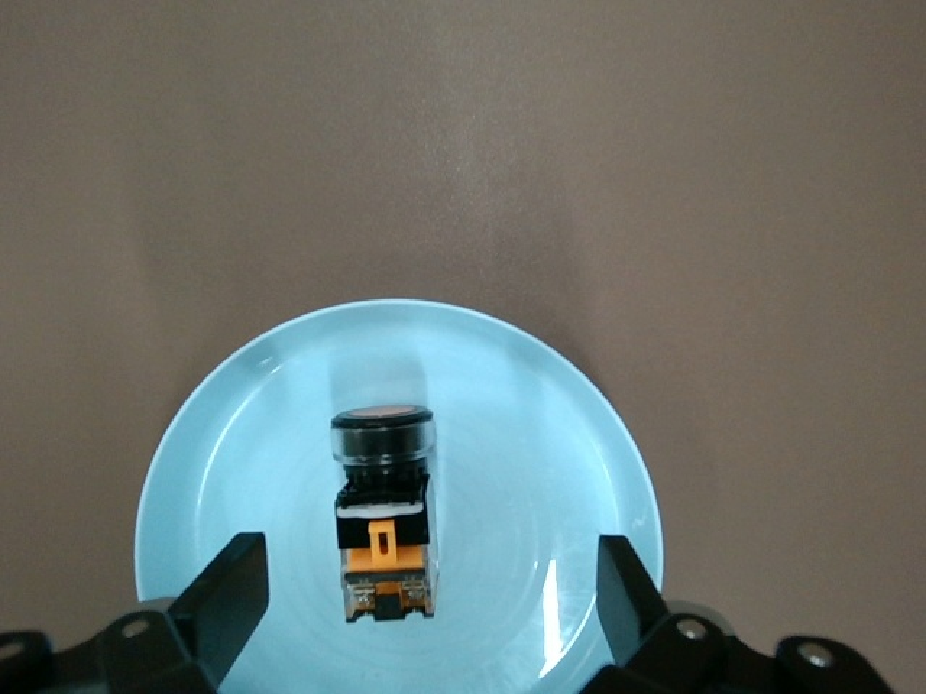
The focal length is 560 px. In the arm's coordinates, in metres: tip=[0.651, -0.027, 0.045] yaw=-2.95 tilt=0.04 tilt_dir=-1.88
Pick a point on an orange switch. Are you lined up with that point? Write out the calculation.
Orange switch: at (384, 515)
Spot straight below the gripper: (434, 541)
Gap right in the image ≈ -0.015 m
Gap up in the image ≈ 0.010 m
Image right, in the arm's axes = (cos(yaw), sin(yaw)) = (cos(-2.95), sin(-2.95)) = (-0.982, -0.190)
Image up, in the arm's axes = (-sin(yaw), cos(yaw)) = (0.190, -0.982)
Move = gap right × image right + gap up × image up = -0.015 × (-0.982, -0.190) + 0.010 × (0.190, -0.982) = (0.017, -0.007) m
Target = tip + move = (0.651, -0.027) + (0.017, -0.007) = (0.668, -0.034) m
Length of the move = √(0.017² + (-0.007)²) = 0.018 m
Lined up (within 0.02 m)? 0.018 < 0.02, so yes
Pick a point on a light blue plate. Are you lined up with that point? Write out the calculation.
Light blue plate: at (550, 435)
Spot straight below the gripper: (434, 541)
Gap right in the image ≈ 0.042 m
Gap up in the image ≈ 0.028 m
Image right, in the arm's axes = (cos(yaw), sin(yaw)) = (cos(-2.95), sin(-2.95)) = (-0.982, -0.190)
Image up, in the arm's axes = (-sin(yaw), cos(yaw)) = (0.190, -0.982)
Move = gap right × image right + gap up × image up = 0.042 × (-0.982, -0.190) + 0.028 × (0.190, -0.982) = (-0.036, -0.035) m
Target = tip + move = (0.651, -0.027) + (-0.036, -0.035) = (0.615, -0.062) m
Length of the move = √((-0.036)² + (-0.035)²) = 0.050 m
Lined up (within 0.02 m)? 0.050 ≥ 0.02, so no
